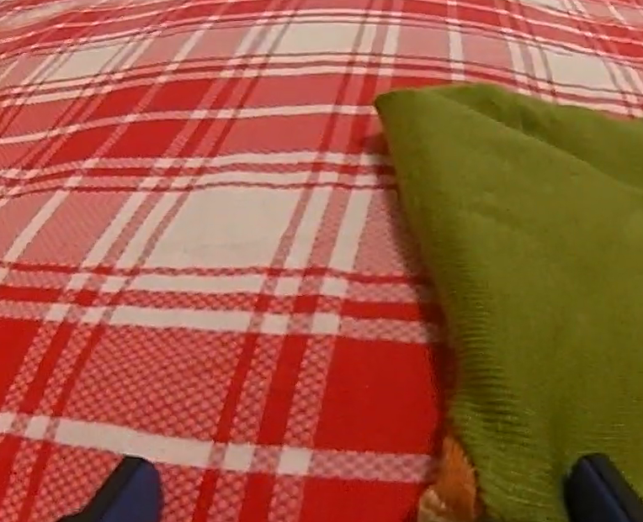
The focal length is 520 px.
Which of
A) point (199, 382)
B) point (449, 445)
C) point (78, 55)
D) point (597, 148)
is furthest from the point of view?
point (78, 55)

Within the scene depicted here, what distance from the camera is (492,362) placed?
0.368ft

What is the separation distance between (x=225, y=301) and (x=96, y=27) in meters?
0.33

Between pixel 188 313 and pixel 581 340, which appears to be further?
pixel 188 313

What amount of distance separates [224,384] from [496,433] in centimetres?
6.7

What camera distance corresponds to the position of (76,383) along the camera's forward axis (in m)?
0.13

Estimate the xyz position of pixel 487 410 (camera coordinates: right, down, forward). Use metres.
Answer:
(0.037, 0.033, 0.106)

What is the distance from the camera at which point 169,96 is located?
248 mm

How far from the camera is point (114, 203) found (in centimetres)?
18.7

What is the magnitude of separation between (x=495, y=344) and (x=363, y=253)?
0.06 metres

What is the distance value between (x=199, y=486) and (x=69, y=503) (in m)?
0.03

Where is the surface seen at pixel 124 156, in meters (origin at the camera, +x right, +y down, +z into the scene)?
(-0.086, -0.047, 0.210)

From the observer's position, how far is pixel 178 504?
10.4 cm

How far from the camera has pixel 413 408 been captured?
11.9 cm

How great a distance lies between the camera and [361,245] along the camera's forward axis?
0.526 ft

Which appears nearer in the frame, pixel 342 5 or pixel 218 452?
pixel 218 452

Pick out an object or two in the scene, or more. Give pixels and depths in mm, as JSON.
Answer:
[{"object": "red plaid bedspread", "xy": [82, 249], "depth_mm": 169}]

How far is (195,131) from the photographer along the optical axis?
0.720ft
